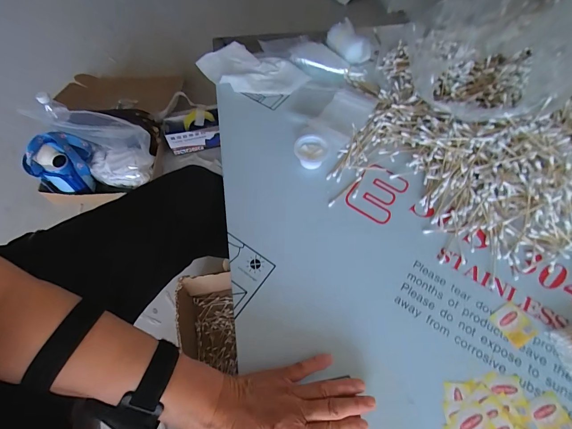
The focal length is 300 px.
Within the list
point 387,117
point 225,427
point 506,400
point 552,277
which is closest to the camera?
point 225,427

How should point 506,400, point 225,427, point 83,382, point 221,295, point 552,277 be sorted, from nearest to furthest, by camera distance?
point 83,382
point 225,427
point 506,400
point 552,277
point 221,295

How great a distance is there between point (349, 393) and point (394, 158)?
33.4 cm

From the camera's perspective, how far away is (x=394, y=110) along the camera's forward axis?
1.642 ft

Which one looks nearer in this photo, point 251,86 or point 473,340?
point 473,340

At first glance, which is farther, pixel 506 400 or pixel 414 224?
pixel 414 224

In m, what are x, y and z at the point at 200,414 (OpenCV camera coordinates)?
(-0.075, 0.176, 0.267)

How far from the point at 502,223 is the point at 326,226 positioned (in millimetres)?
238

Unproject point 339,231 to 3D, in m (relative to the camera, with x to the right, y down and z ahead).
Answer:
(0.075, 0.024, 0.425)

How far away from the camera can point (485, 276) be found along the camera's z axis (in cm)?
39.6

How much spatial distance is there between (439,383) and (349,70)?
507mm

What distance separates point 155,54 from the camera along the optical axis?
1.379 m

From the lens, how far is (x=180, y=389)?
0.269 m

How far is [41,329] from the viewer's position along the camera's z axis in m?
0.233

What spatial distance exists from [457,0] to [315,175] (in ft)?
1.467

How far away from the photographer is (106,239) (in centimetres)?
42.0

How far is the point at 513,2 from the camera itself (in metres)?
0.540

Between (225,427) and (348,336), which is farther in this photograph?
(348,336)

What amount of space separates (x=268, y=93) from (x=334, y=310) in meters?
0.386

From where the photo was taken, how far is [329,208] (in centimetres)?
43.8

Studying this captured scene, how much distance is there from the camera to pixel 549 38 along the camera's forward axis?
489mm

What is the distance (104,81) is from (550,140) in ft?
4.354

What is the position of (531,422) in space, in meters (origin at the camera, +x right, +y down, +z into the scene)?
(0.262, 0.222, 0.323)
